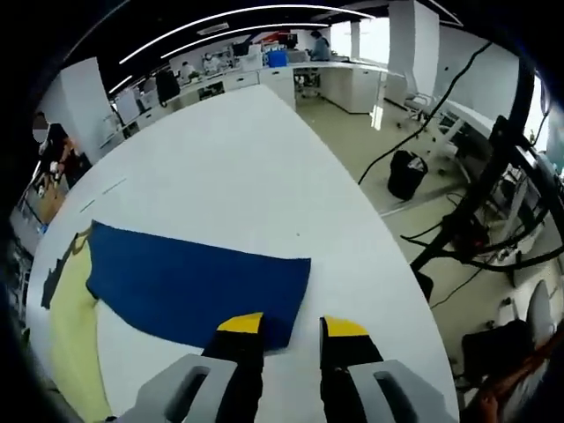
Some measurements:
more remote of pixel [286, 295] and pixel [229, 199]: pixel [229, 199]
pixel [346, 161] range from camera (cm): 150.6
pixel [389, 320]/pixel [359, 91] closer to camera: pixel [389, 320]
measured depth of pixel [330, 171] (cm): 22.1
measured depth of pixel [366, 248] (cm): 16.1
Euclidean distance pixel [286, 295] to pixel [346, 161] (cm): 159.0
